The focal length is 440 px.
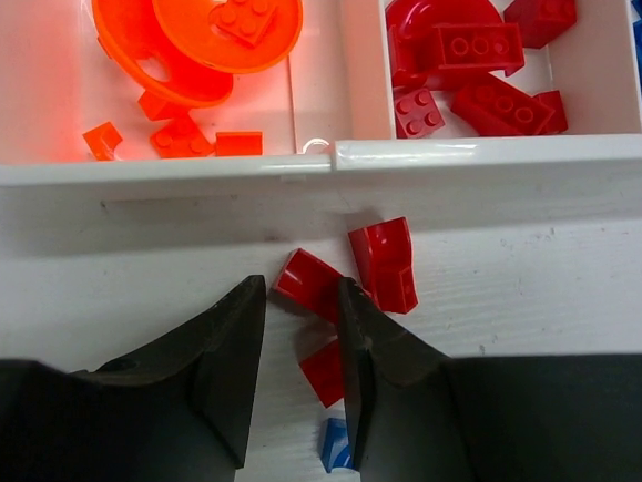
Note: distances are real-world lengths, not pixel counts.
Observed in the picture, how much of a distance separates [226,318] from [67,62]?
0.10 m

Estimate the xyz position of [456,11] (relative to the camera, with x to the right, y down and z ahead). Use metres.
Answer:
(0.048, -0.082, 0.153)

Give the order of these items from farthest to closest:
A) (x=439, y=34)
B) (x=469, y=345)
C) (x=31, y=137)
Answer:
(x=469, y=345)
(x=439, y=34)
(x=31, y=137)

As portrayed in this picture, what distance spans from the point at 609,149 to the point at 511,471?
11.0 centimetres

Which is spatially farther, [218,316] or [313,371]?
[313,371]

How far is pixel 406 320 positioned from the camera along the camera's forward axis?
0.536 feet

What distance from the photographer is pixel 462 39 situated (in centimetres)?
14.6

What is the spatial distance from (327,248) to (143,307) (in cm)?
6.7

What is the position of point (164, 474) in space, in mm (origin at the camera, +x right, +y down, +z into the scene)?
(-23, 34, 63)

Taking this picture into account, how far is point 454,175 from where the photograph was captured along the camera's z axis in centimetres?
17.1

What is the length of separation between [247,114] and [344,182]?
1.67 inches

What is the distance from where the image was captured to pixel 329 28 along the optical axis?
162 mm

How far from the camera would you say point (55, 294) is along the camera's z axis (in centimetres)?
14.2

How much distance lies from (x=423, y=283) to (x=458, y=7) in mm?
101

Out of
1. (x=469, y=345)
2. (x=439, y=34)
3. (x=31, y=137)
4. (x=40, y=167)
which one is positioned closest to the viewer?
(x=40, y=167)

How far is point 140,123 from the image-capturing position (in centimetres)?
14.8

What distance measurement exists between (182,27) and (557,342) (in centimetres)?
18.1

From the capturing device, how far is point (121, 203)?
147 millimetres

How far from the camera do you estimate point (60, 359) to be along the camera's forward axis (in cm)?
14.0

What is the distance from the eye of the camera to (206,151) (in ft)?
0.49

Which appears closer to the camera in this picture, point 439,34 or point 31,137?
point 31,137

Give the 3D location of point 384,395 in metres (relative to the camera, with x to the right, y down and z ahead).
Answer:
(0.008, 0.019, 0.052)

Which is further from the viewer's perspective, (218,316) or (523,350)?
(523,350)
